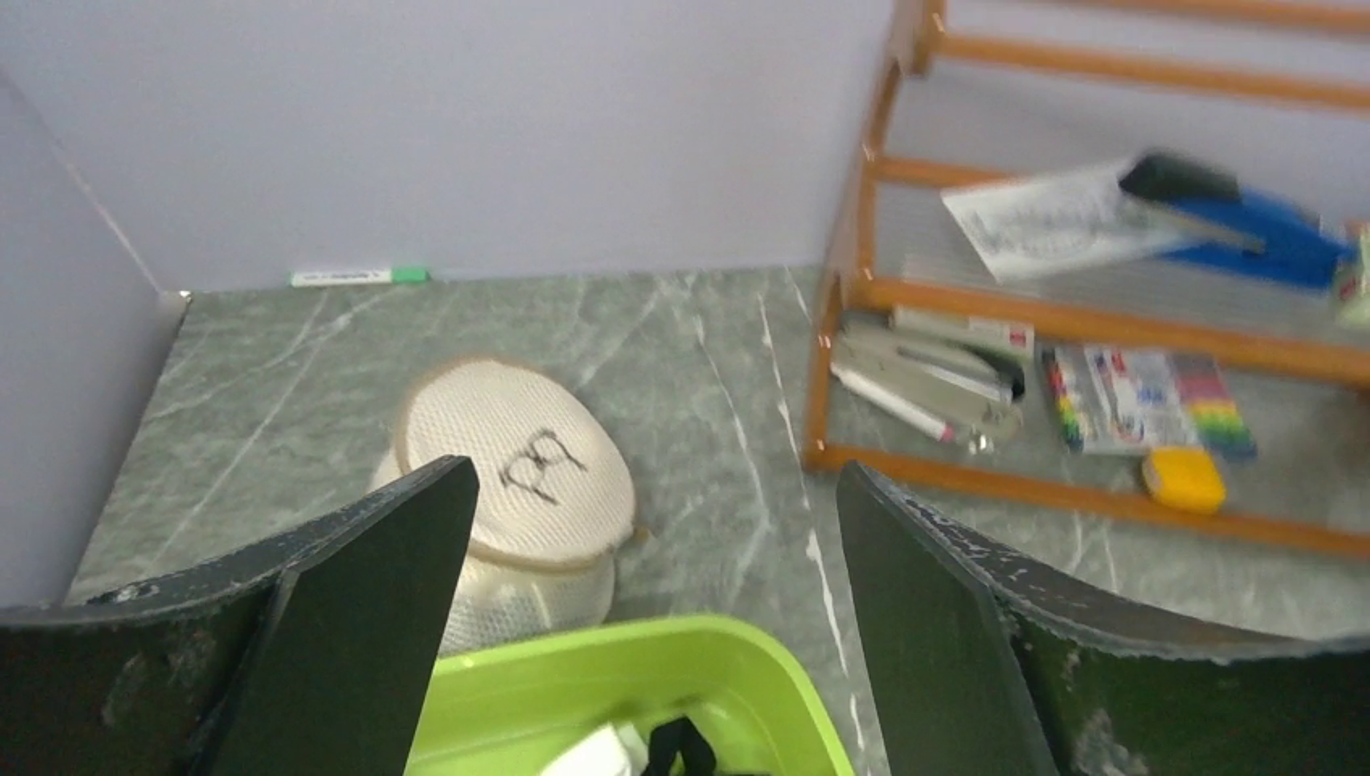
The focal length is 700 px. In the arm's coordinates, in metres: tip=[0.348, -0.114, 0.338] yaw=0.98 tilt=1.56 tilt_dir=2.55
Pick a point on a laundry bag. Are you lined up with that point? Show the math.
Laundry bag: at (487, 411)
Going straight down, the gripper lands at: (651, 751)
Gap right in the image: about -0.108 m
Gap up in the image: about 0.177 m
Image right, in the arm's axes = (cos(yaw), sin(yaw)) = (cos(0.98), sin(0.98)) = (0.557, 0.830)
Image up, in the arm's axes = (-sin(yaw), cos(yaw)) = (-0.830, 0.557)
Move = gap right * image right + gap up * image up = -0.108 * (0.557, 0.830) + 0.177 * (-0.830, 0.557) = (-0.207, 0.009) m
Target = tip + move = (0.348, -0.114) + (-0.207, 0.009) = (0.141, -0.105) m
Length of the move = sqrt((-0.207)^2 + 0.009^2) = 0.207 m
Lined up (within 0.02 m)? 0.207 >= 0.02, so no
